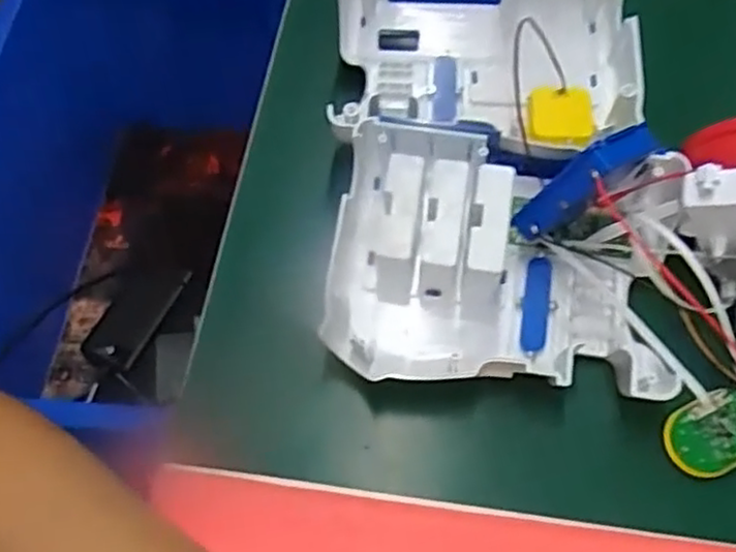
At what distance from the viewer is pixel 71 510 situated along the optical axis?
0.937 ft

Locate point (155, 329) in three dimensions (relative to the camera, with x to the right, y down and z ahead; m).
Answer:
(-0.247, 0.062, 0.841)

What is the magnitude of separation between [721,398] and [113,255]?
769 millimetres

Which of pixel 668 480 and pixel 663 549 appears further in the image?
pixel 668 480

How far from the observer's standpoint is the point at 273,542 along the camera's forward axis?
34.2 cm

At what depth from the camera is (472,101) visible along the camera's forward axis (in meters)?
0.462

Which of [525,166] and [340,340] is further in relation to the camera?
[525,166]

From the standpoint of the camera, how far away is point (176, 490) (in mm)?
363

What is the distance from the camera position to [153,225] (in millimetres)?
939

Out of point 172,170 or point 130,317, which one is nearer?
point 130,317

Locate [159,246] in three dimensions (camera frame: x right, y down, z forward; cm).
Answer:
(-26.4, -3.7, 91.7)

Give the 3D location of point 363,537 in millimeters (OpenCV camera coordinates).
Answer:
(-2, 125, 347)

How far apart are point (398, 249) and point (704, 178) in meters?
0.156

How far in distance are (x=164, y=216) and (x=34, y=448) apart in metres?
0.659

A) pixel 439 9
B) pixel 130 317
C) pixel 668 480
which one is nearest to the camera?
pixel 668 480

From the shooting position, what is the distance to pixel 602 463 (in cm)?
42.0

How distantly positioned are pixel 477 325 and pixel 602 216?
3.82 inches

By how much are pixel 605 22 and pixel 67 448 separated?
16.20 inches

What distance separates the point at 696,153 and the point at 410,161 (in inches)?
5.93

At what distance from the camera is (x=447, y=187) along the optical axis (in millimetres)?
377

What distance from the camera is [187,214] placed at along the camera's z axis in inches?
36.48

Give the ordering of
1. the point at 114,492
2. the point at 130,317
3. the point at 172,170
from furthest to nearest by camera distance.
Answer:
1. the point at 172,170
2. the point at 130,317
3. the point at 114,492

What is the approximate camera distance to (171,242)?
2.993 ft
